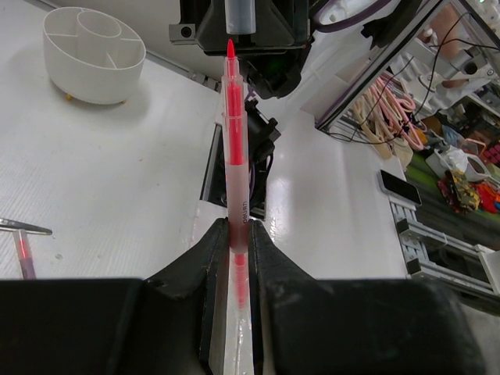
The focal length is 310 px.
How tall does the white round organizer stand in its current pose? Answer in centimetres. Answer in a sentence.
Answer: As it sits, the white round organizer is 11.6cm tall.
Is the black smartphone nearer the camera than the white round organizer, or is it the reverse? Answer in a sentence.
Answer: Of the black smartphone and the white round organizer, the lower depth value goes to the white round organizer.
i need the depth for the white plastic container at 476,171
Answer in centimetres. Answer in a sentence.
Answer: The distance from the camera to the white plastic container at 476,171 is 270.8cm.
